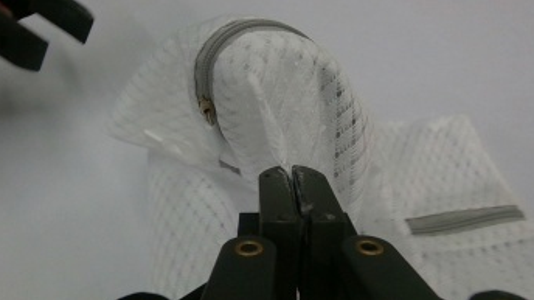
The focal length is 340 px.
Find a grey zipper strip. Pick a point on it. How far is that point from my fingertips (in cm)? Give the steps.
Where the fingertips would meet: pixel (296, 204), depth ≈ 11.2 cm
Grey zipper strip: pixel (454, 221), depth ≈ 18.1 cm
Ahead = object depth − fingertip depth = 18.1 − 11.2 = 6.9 cm
Right of the fingertips ≈ 9.1 cm
Down from the fingertips ≈ 1.3 cm
Distance = √(ahead² + right² + down²) = √(6.9² + 9.1² + 1.3²) = 11.5 cm
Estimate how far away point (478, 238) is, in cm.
17.5
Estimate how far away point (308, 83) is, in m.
0.152
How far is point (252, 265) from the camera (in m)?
0.068
